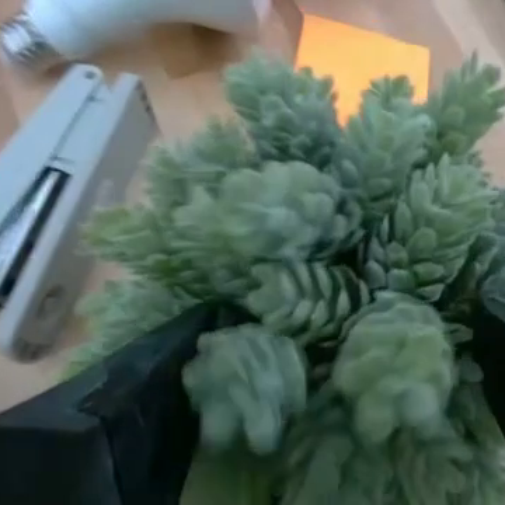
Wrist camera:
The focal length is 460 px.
**how far left right up down to get on the green plant ball at (345, 281)
Use cm. Digits only. Count left and down as positive.**
0.2, -1.5

